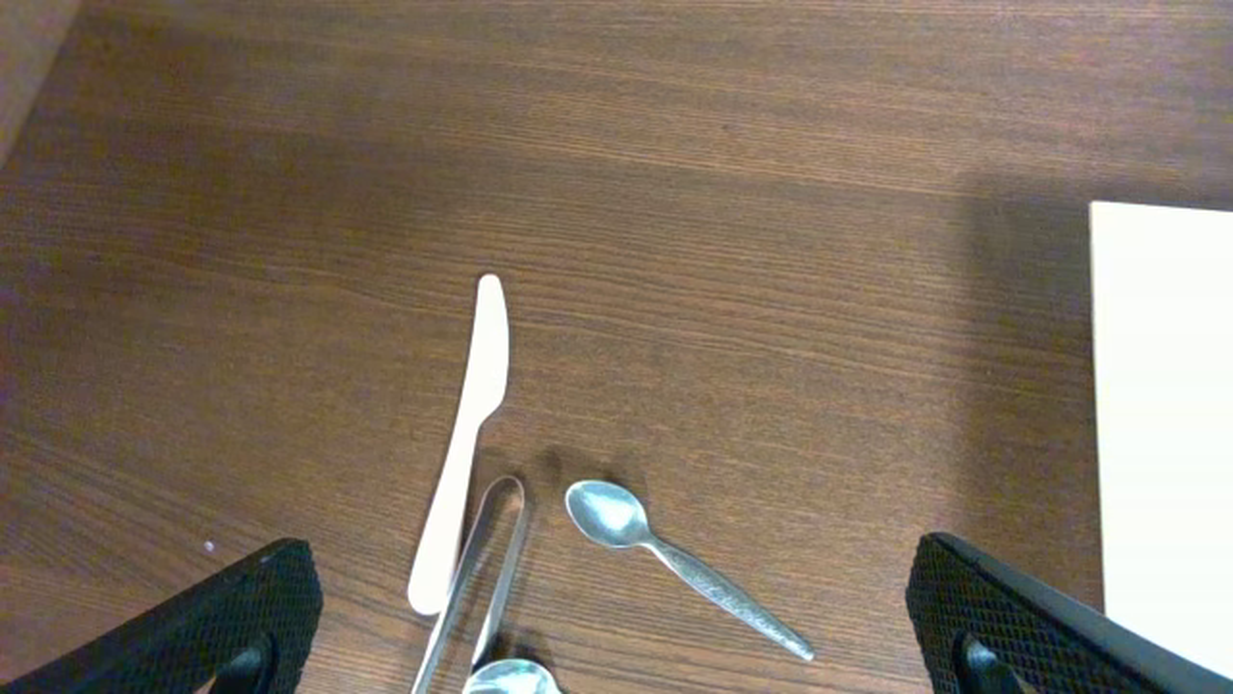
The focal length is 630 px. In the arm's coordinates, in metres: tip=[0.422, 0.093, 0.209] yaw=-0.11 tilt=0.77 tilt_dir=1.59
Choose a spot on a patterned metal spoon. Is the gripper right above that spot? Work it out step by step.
Patterned metal spoon: at (673, 560)
Where the gripper would land: (672, 552)
Gap right in the image ≈ 0.000 m
Gap up in the image ≈ -0.004 m
Image right, in the arm's axes = (cos(yaw), sin(yaw)) = (cos(-0.11), sin(-0.11)) = (0.994, -0.110)
Image up, in the arm's axes = (-sin(yaw), cos(yaw)) = (0.110, 0.994)
Move = gap right * image right + gap up * image up = 0.000 * (0.994, -0.110) + (-0.004) * (0.110, 0.994) = (0.000, -0.004) m
New position = tip + move = (0.422, 0.093) + (0.000, -0.004) = (0.422, 0.089) m
Length of the move = sqrt(0.000^2 + (-0.004)^2) = 0.004 m
Lined up (within 0.02 m)? 0.004 < 0.02, so yes
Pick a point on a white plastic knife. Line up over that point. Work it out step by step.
White plastic knife: at (463, 444)
Where the gripper would land: (672, 552)
Gap right in the image ≈ -0.108 m
Gap up in the image ≈ 0.052 m
Image right, in the arm's axes = (cos(yaw), sin(yaw)) = (cos(-0.11), sin(-0.11)) = (0.994, -0.110)
Image up, in the arm's axes = (-sin(yaw), cos(yaw)) = (0.110, 0.994)
Move = gap right * image right + gap up * image up = -0.108 * (0.994, -0.110) + 0.052 * (0.110, 0.994) = (-0.102, 0.064) m
New position = tip + move = (0.422, 0.093) + (-0.102, 0.064) = (0.320, 0.157) m
Length of the move = sqrt((-0.102)^2 + 0.064^2) = 0.120 m
Lined up before moving (within 0.02 m)? 0.120 >= 0.02, so no
